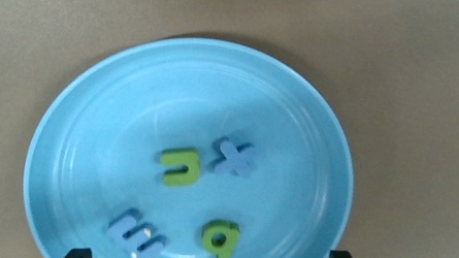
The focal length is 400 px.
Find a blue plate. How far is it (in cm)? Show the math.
Location: (160, 96)
Edge pixels: (24, 183), (352, 183)
Apparent size = 352 − 24 = 328 px
Actual size ≈ 19.7 cm
Distance from the camera = focal length × actual size ÷ apparent size = 400 × 19.7 ÷ 328 = 24.0 cm
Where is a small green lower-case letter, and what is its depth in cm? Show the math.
Location: (222, 233)
Edge pixels: (213, 252), (227, 220)
Apparent size = √((227 − 213)² + (252 − 220)²) = 35 px
Actual size ≈ 2.5 cm
Distance from the camera = focal length × actual size ÷ apparent size = 400 × 2.5 ÷ 35 = 28.6 cm
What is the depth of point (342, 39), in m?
0.25
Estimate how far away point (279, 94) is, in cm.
24.7
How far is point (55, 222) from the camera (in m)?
0.25
